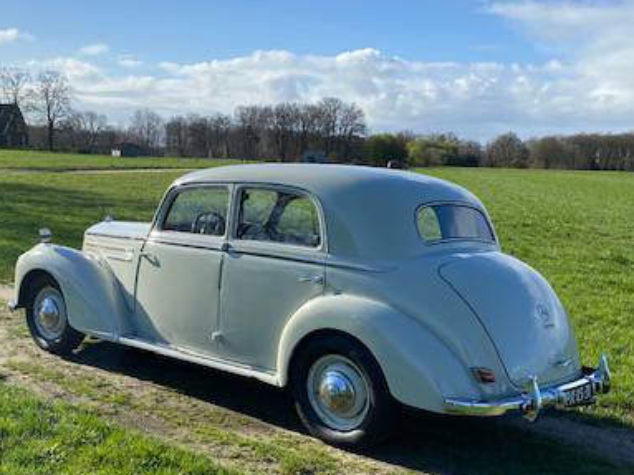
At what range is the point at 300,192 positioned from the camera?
5.57m

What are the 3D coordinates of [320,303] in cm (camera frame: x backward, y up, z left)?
(-506, -46, -2)

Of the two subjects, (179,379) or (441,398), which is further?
(179,379)

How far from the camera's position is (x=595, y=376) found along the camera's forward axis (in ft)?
17.4

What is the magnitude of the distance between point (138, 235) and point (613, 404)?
443 centimetres

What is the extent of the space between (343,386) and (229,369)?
1056mm

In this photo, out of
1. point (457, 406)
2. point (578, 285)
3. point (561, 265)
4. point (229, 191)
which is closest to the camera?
point (457, 406)

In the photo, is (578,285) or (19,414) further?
(578,285)

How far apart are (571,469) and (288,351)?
81.7 inches

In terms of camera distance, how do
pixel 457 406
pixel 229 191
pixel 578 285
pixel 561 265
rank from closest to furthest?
pixel 457 406, pixel 229 191, pixel 578 285, pixel 561 265

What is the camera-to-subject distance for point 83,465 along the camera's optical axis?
14.1 ft

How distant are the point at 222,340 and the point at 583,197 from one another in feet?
126

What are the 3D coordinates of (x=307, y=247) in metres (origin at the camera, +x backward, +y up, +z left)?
(-5.40, -0.08, 0.08)

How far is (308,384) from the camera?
520 cm

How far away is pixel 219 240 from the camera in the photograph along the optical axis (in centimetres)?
587

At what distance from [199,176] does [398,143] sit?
6184cm

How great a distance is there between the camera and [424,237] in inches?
210

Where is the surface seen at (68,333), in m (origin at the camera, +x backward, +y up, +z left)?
(-6.80, -0.91, 2.36)

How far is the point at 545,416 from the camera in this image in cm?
620

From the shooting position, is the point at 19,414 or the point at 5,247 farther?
the point at 5,247

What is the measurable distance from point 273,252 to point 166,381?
1773mm

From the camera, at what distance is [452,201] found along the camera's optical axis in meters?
5.80

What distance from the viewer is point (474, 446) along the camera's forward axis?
5.37m
